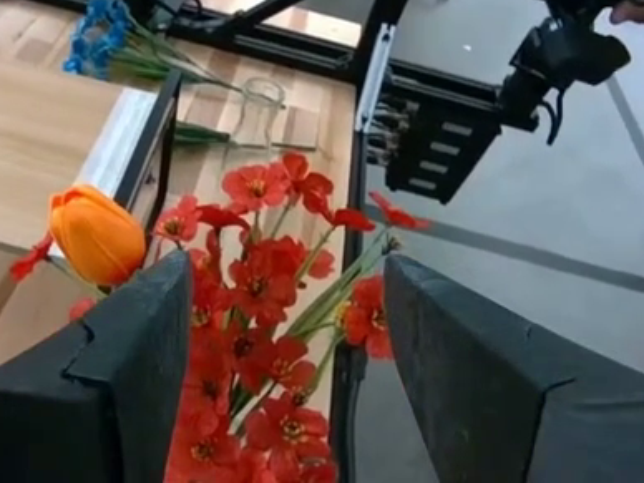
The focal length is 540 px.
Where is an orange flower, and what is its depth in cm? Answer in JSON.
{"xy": [97, 233], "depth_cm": 21.6}
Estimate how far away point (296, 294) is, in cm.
26.0
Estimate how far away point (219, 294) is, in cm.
24.2
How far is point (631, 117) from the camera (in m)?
2.406
